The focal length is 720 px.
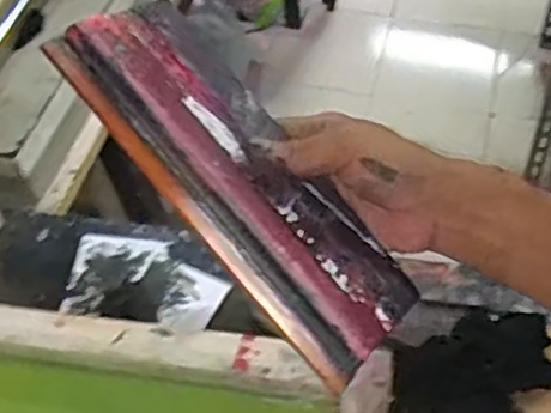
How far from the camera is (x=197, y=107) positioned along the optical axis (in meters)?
0.41

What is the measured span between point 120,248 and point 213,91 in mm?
300

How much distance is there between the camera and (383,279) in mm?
419

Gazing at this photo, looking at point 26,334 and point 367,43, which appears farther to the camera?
point 367,43

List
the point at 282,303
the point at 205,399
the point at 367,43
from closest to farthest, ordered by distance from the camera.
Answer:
the point at 282,303 → the point at 205,399 → the point at 367,43

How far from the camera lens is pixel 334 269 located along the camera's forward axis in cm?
40.9

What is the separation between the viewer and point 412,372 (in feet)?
1.92

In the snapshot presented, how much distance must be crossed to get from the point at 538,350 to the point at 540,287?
18.6 cm

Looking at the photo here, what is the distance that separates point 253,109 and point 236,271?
10.4 cm

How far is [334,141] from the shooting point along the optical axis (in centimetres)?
39.5

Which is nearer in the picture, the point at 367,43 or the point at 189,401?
the point at 189,401

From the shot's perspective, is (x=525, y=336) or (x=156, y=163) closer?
(x=156, y=163)

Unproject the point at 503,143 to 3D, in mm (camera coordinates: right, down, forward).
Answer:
(570, -159, 1781)

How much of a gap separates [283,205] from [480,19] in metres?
1.91

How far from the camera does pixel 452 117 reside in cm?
178.8

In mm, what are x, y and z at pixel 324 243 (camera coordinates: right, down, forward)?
(28, 21, 413)

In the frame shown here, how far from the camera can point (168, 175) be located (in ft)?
1.27

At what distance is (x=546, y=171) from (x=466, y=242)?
3.989 feet

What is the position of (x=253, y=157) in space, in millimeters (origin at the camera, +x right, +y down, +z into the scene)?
(-13, -28, 412)

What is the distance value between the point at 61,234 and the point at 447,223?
0.42 metres

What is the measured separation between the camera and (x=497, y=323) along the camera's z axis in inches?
23.11

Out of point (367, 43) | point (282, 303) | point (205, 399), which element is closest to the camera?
point (282, 303)

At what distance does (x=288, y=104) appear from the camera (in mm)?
1801
